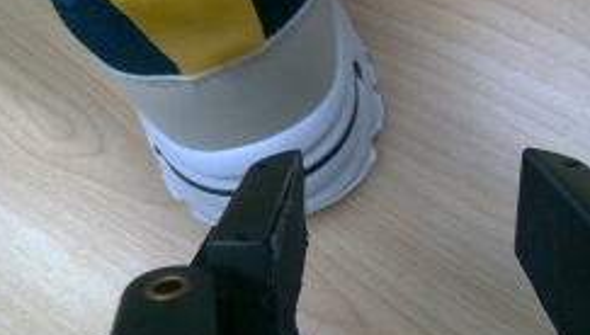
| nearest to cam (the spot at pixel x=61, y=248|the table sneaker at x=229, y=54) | the table sneaker at x=229, y=54 |
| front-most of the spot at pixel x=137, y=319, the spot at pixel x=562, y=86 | the spot at pixel x=137, y=319 |
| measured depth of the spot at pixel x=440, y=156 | 18.7 centimetres |
